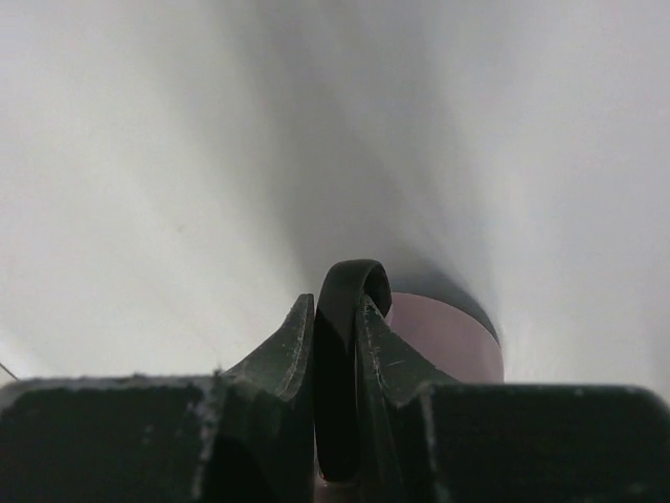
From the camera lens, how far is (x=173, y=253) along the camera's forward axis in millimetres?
242

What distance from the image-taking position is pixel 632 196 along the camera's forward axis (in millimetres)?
131

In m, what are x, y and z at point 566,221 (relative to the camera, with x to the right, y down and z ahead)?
(0.080, -0.011, 0.143)

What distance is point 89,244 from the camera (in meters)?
0.272

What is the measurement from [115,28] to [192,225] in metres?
0.095

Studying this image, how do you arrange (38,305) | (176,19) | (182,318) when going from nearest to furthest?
1. (176,19)
2. (182,318)
3. (38,305)

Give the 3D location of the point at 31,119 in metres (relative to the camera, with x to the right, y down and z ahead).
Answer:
(-0.169, -0.074, 0.222)

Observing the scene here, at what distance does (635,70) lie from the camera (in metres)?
0.112

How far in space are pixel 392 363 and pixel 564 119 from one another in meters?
0.097

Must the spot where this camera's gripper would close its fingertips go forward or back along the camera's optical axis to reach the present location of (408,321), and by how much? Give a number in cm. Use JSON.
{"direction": "forward", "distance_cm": 3.3}

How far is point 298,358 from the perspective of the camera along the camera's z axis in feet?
0.282

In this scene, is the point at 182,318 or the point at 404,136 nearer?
the point at 404,136

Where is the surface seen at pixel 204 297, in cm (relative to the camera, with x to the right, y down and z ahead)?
(-8.4, 2.7, 25.5)

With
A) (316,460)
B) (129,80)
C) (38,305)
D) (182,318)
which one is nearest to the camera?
(316,460)

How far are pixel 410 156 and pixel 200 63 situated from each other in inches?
3.62

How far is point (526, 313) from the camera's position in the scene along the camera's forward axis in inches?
6.75

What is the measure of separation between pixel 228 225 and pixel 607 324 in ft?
0.575

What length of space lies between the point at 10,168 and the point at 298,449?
28.8 cm

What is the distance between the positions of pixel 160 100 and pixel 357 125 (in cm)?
9.3

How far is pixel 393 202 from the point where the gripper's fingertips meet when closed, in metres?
0.047

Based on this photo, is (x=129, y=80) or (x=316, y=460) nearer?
(x=316, y=460)

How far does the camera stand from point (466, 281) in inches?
6.84

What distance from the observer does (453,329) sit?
180 millimetres

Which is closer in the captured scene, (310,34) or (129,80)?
(310,34)

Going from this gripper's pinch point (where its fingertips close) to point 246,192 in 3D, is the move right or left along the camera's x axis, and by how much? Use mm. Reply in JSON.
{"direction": "left", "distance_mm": 42}

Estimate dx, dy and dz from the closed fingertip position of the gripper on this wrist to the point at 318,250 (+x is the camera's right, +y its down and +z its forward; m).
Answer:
(-0.009, -0.018, 0.047)

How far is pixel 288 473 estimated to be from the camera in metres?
0.066
